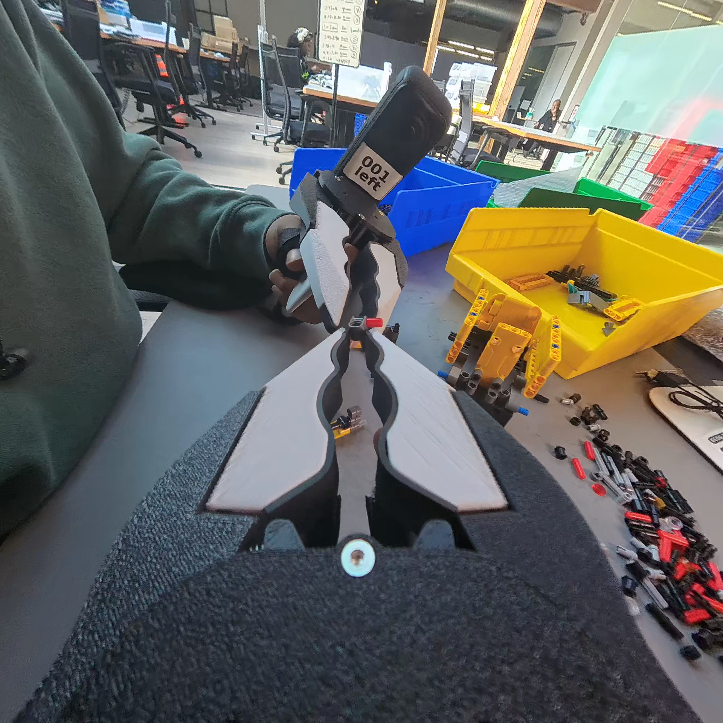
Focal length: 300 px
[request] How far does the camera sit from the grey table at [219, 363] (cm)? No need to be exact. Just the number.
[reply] 26
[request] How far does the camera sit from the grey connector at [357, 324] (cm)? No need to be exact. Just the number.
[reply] 15
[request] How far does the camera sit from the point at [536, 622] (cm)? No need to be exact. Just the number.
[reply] 4
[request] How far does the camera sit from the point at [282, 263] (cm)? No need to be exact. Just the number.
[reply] 28
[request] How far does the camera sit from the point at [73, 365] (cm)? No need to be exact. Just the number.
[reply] 18
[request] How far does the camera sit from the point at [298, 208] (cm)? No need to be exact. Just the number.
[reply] 19
